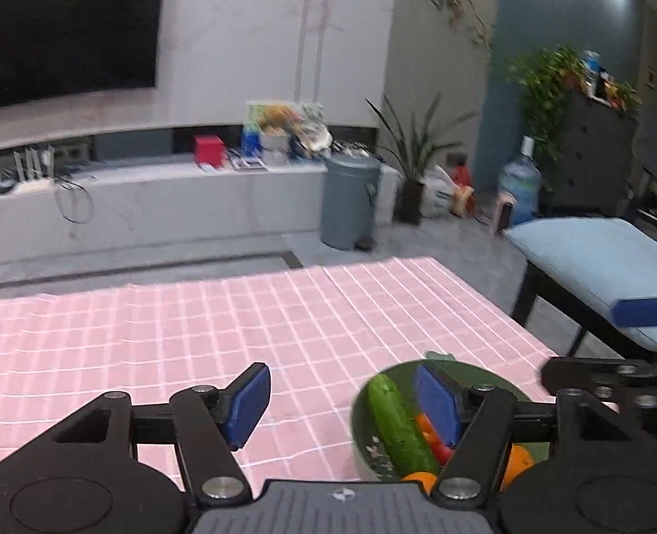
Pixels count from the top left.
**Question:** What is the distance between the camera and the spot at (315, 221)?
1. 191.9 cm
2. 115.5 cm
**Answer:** 1.

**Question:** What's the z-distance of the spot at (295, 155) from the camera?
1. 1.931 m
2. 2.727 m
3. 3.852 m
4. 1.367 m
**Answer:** 1.

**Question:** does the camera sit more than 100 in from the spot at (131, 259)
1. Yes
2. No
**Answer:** 2.

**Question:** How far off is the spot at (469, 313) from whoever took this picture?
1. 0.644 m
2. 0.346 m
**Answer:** 1.

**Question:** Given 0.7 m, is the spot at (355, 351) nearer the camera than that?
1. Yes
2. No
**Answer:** 1.

